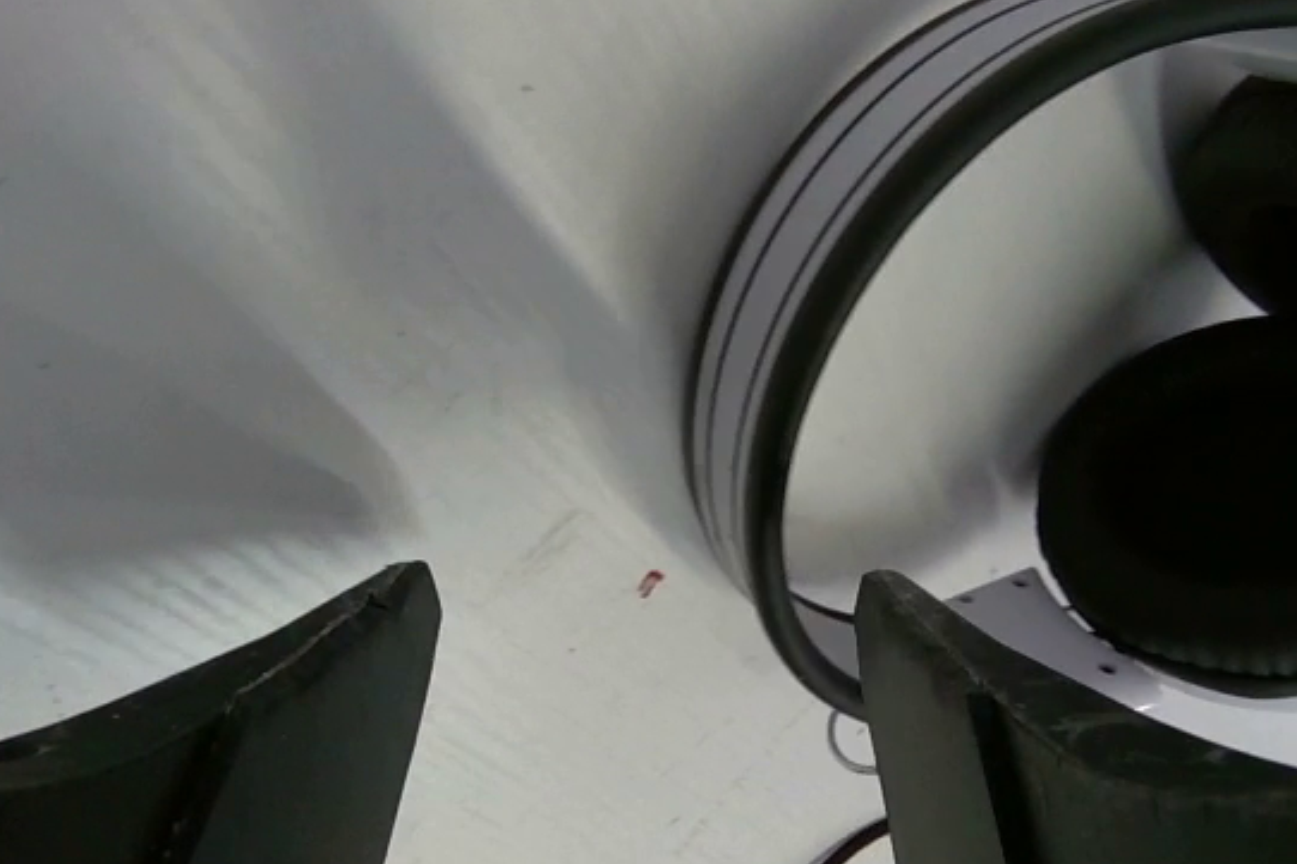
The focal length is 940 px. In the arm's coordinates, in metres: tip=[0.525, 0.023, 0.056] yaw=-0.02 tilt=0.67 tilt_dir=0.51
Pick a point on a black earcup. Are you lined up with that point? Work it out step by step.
Black earcup: at (1250, 491)
Going straight down, the gripper lands at: (549, 497)
Error right in the image ~ 0.136 m
Error up in the image ~ -0.016 m
Image right, in the arm's axes = (cos(yaw), sin(yaw)) = (cos(-0.02), sin(-0.02)) = (1.000, -0.020)
Image up, in the arm's axes = (-sin(yaw), cos(yaw)) = (0.020, 1.000)
Move = error right * image right + error up * image up = 0.136 * (1.000, -0.020) + (-0.016) * (0.020, 1.000) = (0.136, -0.019) m
Target = tip + move = (0.525, 0.023) + (0.136, -0.019) = (0.661, 0.004) m
Distance to move = sqrt(0.136**2 + (-0.019)**2) = 0.137 m
Lined up (within 0.02 m)? 0.137 >= 0.02, so no
